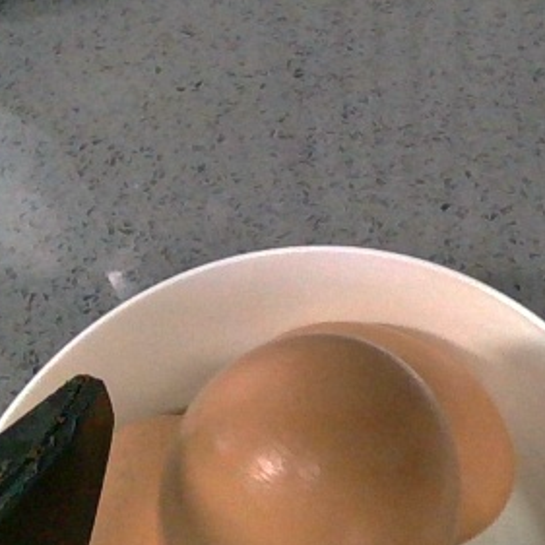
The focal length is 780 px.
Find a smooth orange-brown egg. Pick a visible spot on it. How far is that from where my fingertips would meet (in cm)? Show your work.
Where the fingertips would meet: pixel (405, 398), depth ≈ 10.0 cm
Smooth orange-brown egg: pixel (311, 481), depth ≈ 8.9 cm
Ahead = object depth - fingertip depth = 8.9 - 10.0 = -1.1 cm
Right of the fingertips ≈ -1.2 cm
Down from the fingertips ≈ 0.7 cm
Total distance = √(ahead² + right² + down²) = √((-1.1)² + (-1.2)² + 0.7²) = 1.8 cm
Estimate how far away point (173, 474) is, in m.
0.10
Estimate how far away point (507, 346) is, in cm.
14.4
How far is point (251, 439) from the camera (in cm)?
9.1
